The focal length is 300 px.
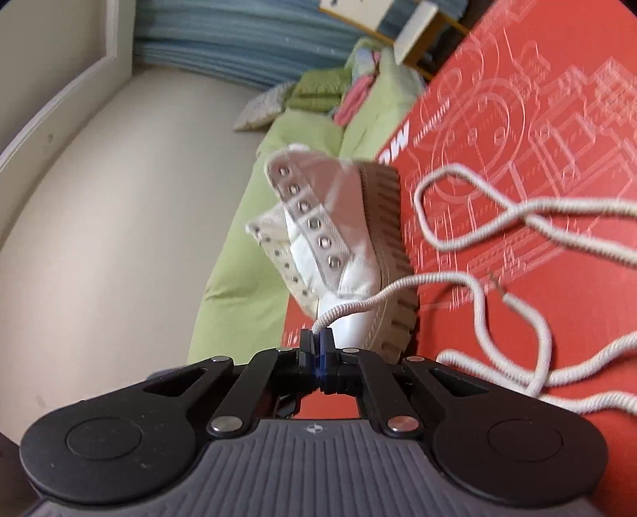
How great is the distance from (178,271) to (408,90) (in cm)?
153.9

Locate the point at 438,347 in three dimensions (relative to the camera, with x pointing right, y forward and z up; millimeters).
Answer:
(84, 188, -52)

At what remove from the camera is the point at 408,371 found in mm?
85

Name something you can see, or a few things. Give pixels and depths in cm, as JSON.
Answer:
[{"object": "shoelace", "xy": [497, 286], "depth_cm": 15.3}]

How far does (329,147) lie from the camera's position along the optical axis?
1.745 metres

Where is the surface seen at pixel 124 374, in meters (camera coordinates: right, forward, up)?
(-0.915, 1.143, -0.494)

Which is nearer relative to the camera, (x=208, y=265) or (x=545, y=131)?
(x=545, y=131)

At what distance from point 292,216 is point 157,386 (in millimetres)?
189

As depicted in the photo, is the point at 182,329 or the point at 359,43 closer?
the point at 182,329

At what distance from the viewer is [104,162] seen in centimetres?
155.0

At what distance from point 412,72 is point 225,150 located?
53.29 inches

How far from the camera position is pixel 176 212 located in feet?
5.256

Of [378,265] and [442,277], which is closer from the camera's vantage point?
[442,277]

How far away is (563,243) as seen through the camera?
4.32 inches

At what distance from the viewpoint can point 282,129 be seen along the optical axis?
1714 mm

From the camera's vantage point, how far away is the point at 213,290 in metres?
1.207

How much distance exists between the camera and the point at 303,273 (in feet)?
0.822

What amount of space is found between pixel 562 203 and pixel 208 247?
1648 millimetres
